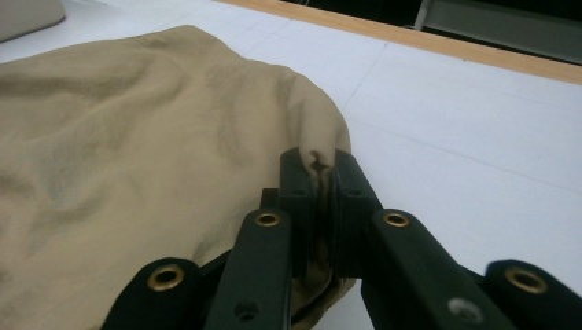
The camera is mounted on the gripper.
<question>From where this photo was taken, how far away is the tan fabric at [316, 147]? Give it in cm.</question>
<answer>10.4 centimetres</answer>
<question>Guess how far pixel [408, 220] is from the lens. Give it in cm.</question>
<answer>7.1 centimetres</answer>
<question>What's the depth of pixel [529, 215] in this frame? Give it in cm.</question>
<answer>17.7 centimetres</answer>
